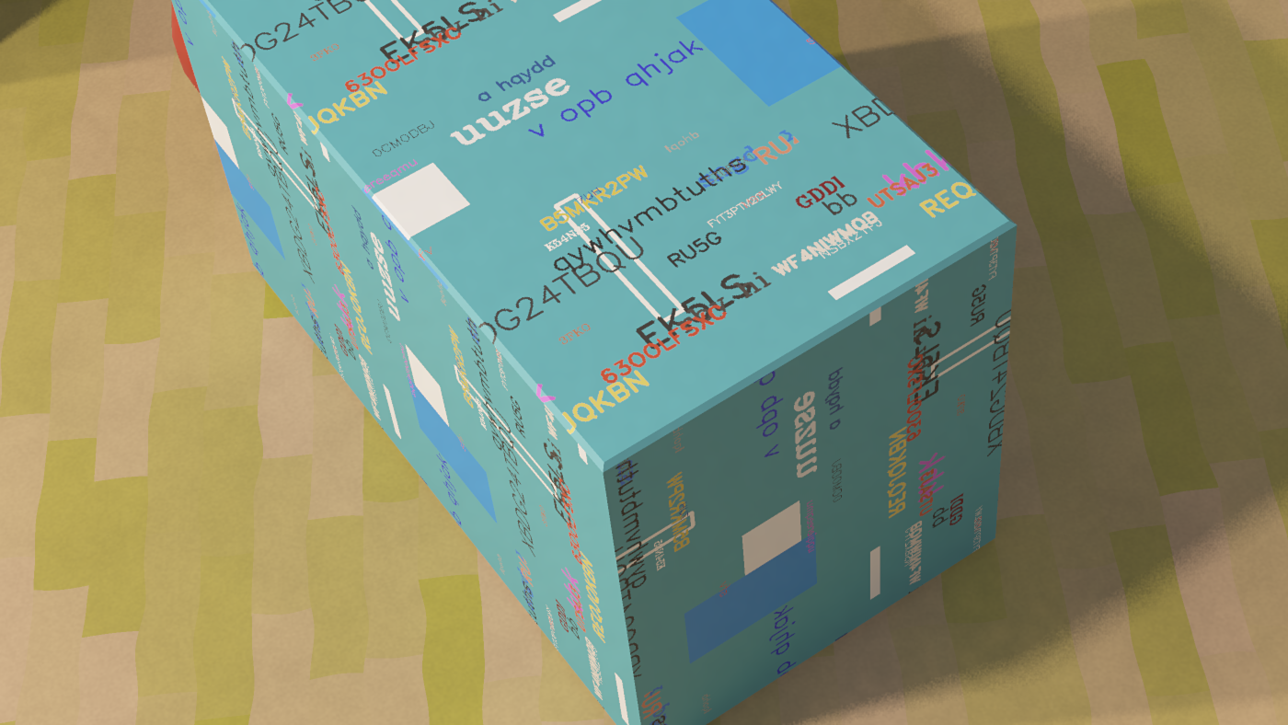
Checking: how far is the point at x=259, y=701 from the point at x=458, y=374?
A) 4 centimeters B) 2 centimeters C) 7 centimeters
C)
What distance separates the point at x=1235, y=202 from the camera?
A) 268 centimeters B) 45 centimeters C) 148 centimeters D) 81 centimeters
B)
How far off is the point at x=259, y=701 from whoever took this picture?
A) 12 centimeters B) 40 centimeters C) 22 centimeters
B)
What's the spatial distance between the point at x=833, y=138 and the point at x=577, y=260?
A) 4 centimeters B) 2 centimeters
A)
Determine the distance from the point at x=901, y=557 to the point at x=729, y=271.
A) 7 centimeters B) 3 centimeters
A)
Tell me the distance from the viewpoint to the point at x=901, y=557.
A) 39 centimeters B) 325 centimeters C) 160 centimeters D) 79 centimeters
A)
Quick one: depth of the point at x=833, y=138?
A) 17 centimeters B) 35 centimeters C) 75 centimeters D) 156 centimeters
B)
distance camera the point at x=729, y=271
A) 16 centimeters B) 34 centimeters C) 72 centimeters D) 8 centimeters
B)
